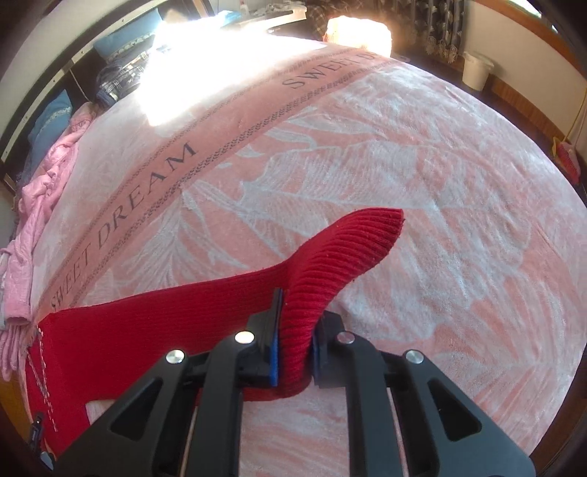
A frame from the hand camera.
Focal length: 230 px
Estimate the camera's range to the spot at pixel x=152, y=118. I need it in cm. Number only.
36.1
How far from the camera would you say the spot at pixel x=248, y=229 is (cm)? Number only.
19.2
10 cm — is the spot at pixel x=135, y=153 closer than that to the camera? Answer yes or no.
no
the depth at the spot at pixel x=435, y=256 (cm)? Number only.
15.1
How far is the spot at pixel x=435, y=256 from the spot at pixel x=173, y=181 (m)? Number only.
0.289
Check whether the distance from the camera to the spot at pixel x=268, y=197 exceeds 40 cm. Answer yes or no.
no
